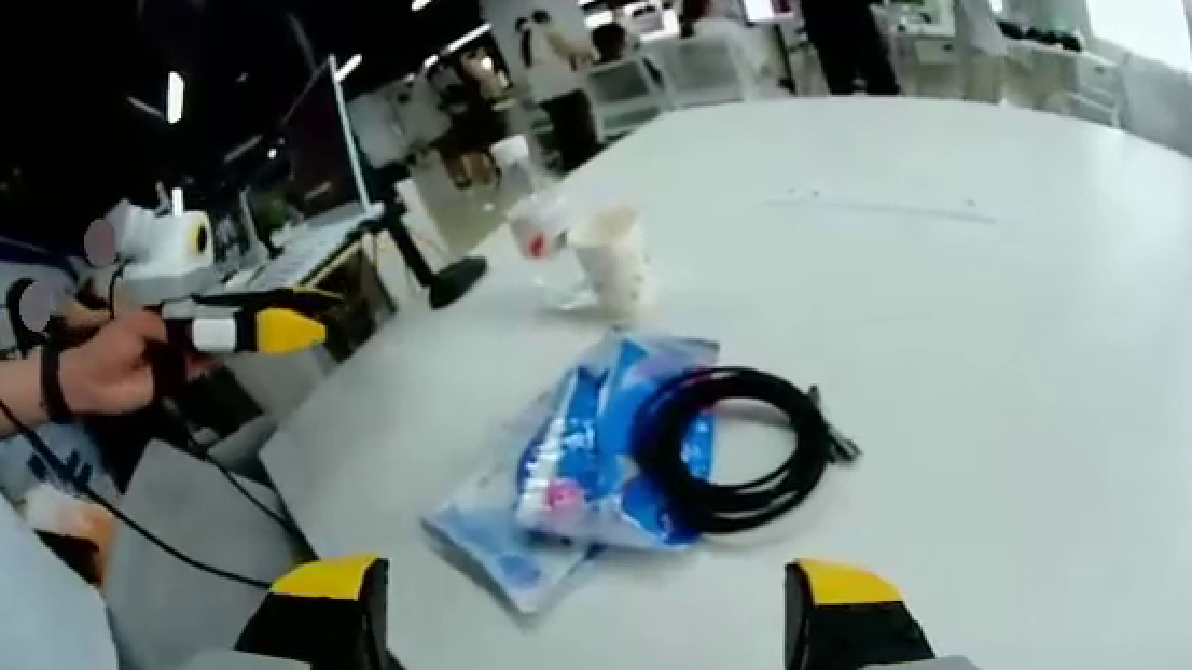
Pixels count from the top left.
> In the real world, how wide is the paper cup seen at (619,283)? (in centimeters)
5 centimeters.
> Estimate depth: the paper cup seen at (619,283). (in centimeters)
39 centimeters.
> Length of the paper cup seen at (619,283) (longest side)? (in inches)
4 inches.
